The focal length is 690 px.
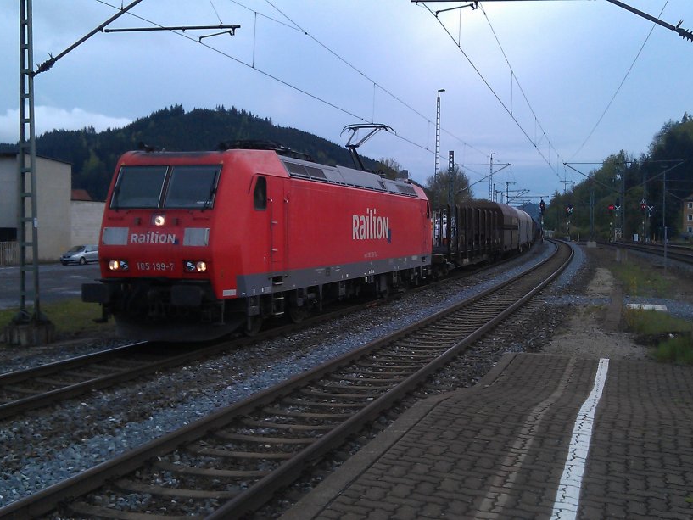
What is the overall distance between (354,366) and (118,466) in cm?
498

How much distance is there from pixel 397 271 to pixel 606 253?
33712mm

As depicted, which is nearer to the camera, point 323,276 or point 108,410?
point 108,410

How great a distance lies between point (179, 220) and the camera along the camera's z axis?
10767mm

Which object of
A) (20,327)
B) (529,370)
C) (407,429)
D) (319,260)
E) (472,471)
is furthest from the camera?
(319,260)

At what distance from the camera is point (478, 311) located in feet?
54.3

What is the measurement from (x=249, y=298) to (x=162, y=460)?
225 inches

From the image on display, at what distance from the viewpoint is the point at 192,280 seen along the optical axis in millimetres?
10645

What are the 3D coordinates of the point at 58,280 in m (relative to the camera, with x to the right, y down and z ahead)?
(-11.26, 0.80, 27.25)

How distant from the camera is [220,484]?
529cm

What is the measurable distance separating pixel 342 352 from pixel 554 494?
6711 mm

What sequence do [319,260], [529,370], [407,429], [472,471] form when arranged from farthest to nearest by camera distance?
1. [319,260]
2. [529,370]
3. [407,429]
4. [472,471]

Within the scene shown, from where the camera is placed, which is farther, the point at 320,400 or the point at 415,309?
the point at 415,309

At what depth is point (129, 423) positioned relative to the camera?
22.9ft

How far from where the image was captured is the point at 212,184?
10.8 m

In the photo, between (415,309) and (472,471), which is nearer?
(472,471)

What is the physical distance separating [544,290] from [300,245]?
11862 mm

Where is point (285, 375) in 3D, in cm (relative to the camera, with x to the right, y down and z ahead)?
(-82, 155, 930)

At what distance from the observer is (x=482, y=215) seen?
3367cm

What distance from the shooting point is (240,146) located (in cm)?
1312

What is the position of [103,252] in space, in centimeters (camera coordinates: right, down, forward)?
(-394, -12, 1125)

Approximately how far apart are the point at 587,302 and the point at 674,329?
622 centimetres

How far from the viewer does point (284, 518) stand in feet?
14.0
